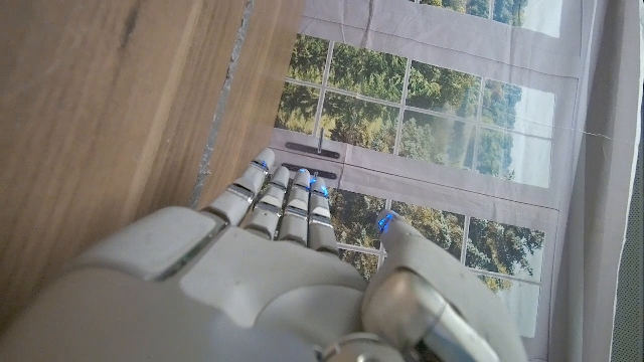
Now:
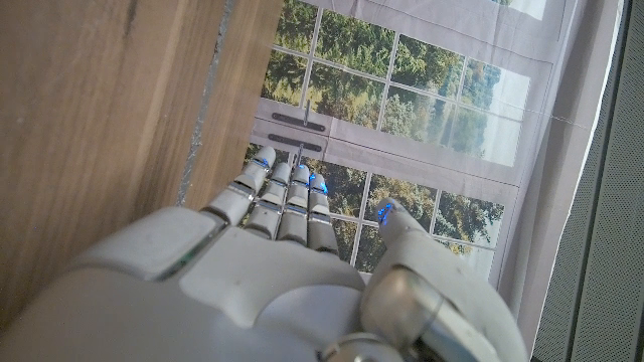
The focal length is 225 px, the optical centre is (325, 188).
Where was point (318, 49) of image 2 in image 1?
[330, 79]
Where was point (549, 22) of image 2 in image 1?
[568, 39]
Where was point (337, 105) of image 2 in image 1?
[351, 131]
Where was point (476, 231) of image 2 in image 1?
[515, 262]
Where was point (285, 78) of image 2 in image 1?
[298, 108]
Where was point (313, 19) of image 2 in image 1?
[325, 52]
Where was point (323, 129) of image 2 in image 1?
[338, 156]
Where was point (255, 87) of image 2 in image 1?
[268, 118]
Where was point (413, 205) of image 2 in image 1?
[439, 234]
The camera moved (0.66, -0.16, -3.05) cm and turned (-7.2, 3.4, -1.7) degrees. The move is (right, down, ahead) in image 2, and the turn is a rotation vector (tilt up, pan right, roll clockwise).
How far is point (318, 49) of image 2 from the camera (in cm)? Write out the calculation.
Match in image 1: (330, 79)
Lens distortion: small, but non-square pixels can throw off triangulation
Depth ≈ 53.2 cm
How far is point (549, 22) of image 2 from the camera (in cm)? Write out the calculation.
Match in image 1: (568, 39)
Lens distortion: small, but non-square pixels can throw off triangulation
Depth ≈ 61.1 cm
